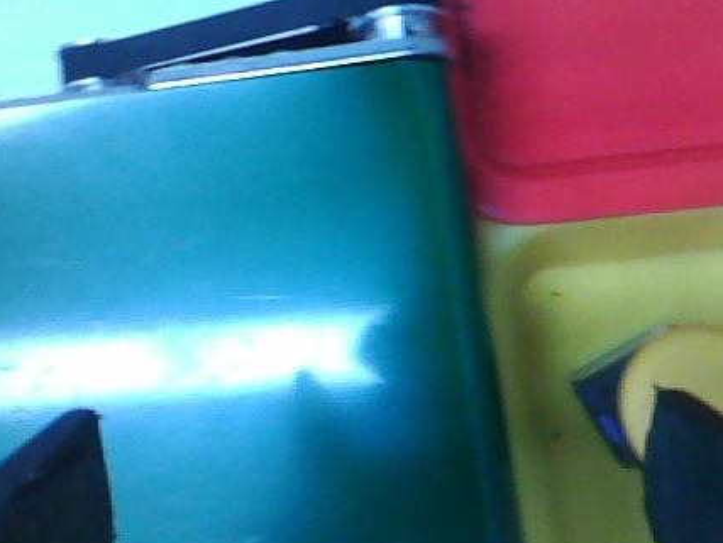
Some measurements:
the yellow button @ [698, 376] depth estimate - 191 millimeters
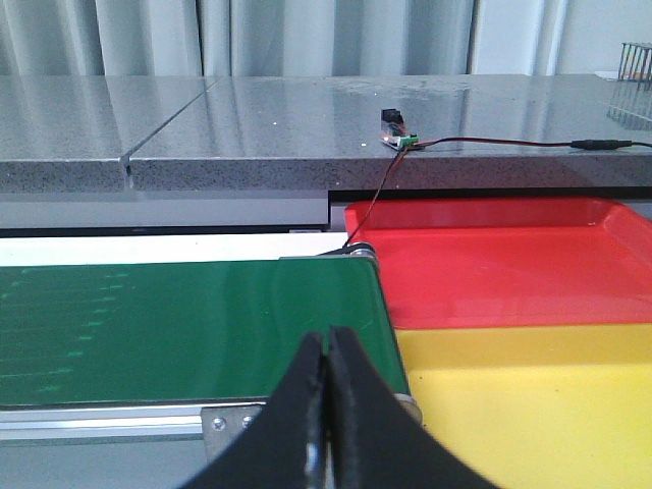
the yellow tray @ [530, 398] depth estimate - 343 millimeters
